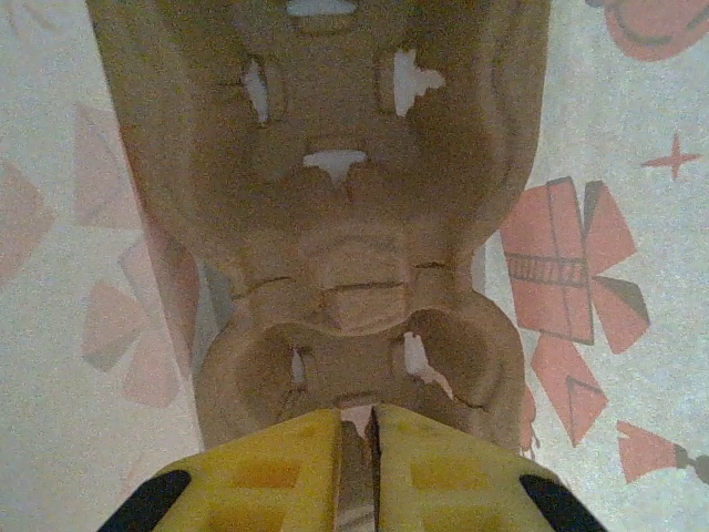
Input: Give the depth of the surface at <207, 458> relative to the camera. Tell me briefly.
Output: The surface at <207, 458> sits about 2.7 in away.
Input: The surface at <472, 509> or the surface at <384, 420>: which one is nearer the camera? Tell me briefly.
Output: The surface at <472, 509>, it seems.
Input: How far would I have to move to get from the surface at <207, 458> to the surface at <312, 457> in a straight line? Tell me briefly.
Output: 0.7 in or so.
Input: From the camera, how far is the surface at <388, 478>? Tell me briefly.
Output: Around 2.5 in.
